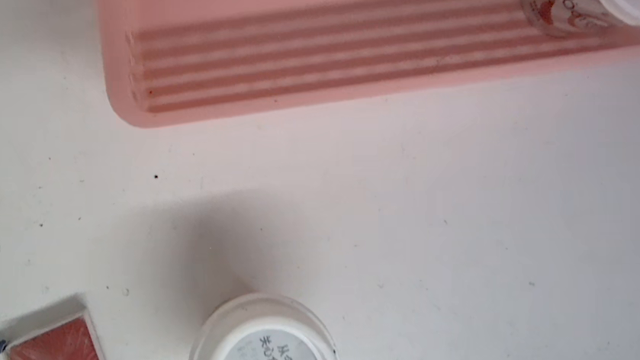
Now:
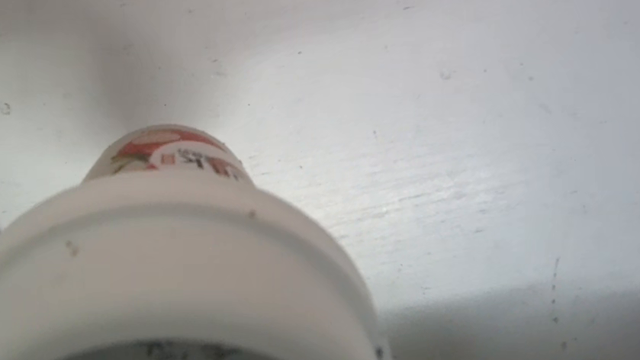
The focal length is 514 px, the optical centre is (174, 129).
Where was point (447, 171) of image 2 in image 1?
[388, 344]
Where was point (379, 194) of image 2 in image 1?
[349, 359]
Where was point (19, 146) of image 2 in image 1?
[131, 316]
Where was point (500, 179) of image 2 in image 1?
[420, 351]
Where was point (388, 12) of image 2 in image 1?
[346, 248]
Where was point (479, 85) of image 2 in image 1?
[399, 292]
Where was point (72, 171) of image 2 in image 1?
[163, 335]
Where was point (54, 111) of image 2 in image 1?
[156, 295]
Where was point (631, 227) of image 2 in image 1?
out of view
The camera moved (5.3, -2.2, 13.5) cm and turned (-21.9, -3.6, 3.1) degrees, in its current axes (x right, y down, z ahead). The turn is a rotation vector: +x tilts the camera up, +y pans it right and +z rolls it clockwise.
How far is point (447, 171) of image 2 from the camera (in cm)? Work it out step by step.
Same point in image 1: (388, 344)
Lens distortion: small, but non-square pixels can throw off triangulation
Depth by eye: about 18.0 cm
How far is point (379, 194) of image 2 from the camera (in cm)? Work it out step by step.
Same point in image 1: (349, 359)
Lens distortion: small, but non-square pixels can throw off triangulation
Depth by eye: about 18.4 cm
